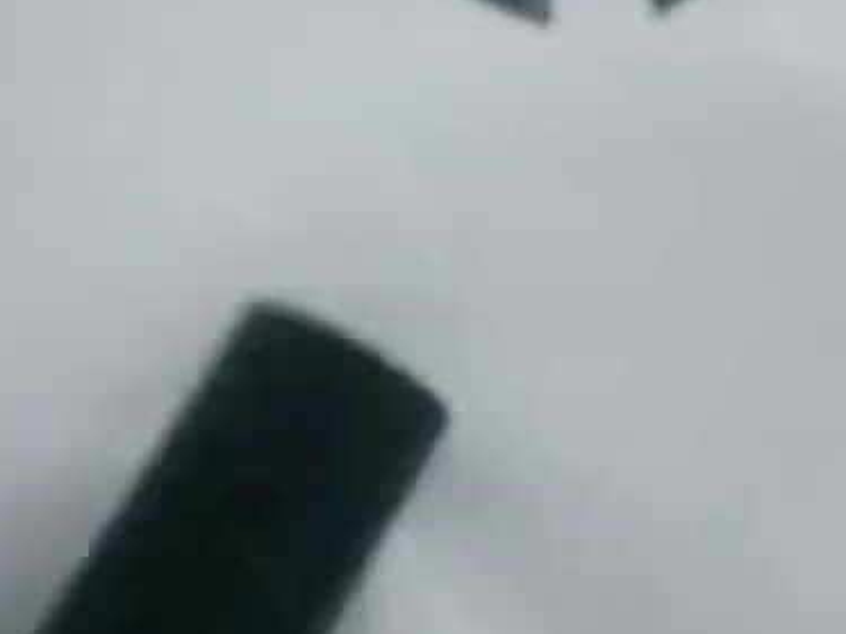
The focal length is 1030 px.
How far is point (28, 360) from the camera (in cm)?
20.8
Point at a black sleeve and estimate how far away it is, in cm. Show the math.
Pixel: (237, 521)
Endpoints: (131, 497), (332, 629)
Size in the image = √((332 - 131)² + (629 - 497)²) = 240 px
Physical size ≈ 4.0 cm
Distance = focal length · physical size / size in the image = 1030 · 4.0 / 240 = 17.2 cm
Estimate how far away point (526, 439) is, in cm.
19.3
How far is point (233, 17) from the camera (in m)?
0.181
